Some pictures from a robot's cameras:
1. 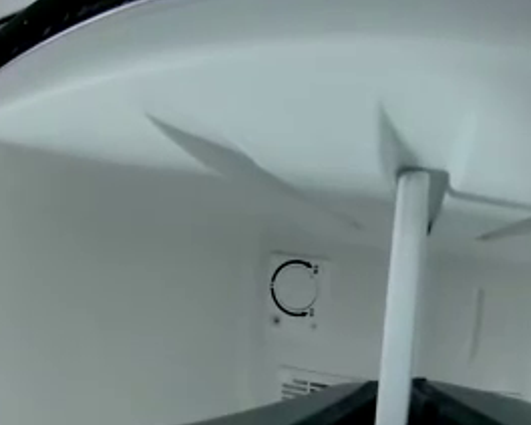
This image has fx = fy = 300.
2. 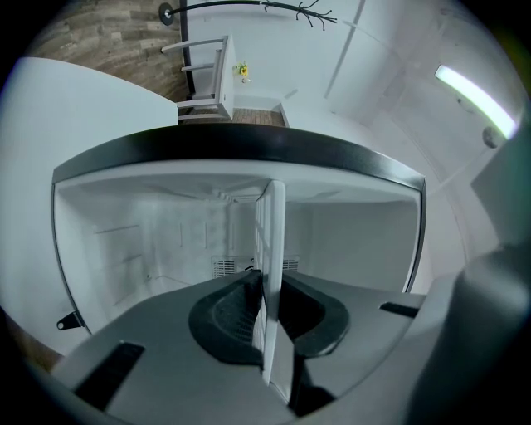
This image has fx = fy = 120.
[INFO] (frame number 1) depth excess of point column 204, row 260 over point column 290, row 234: 38 millimeters
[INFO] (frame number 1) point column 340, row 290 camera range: 225 millimeters
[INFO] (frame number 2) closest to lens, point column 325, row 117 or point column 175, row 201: Point column 175, row 201
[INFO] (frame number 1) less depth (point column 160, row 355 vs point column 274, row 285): Point column 274, row 285
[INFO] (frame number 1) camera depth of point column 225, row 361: 265 millimeters
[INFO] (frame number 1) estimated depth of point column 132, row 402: 324 millimeters
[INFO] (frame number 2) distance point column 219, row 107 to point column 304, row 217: 1335 millimeters
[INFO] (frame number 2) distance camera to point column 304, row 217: 278 millimeters
